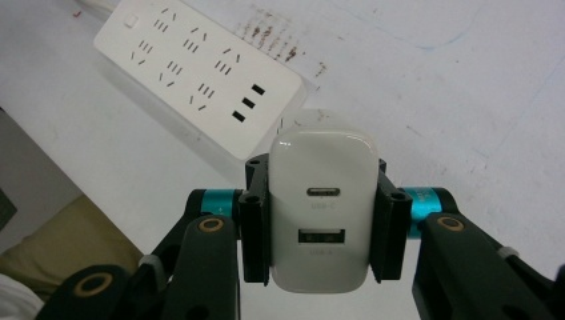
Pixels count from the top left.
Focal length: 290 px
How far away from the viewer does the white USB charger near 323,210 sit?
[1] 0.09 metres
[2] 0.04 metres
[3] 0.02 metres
1
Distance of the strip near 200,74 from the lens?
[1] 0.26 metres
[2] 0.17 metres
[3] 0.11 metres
1
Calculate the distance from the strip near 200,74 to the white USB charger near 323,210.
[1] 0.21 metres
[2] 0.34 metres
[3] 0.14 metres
1
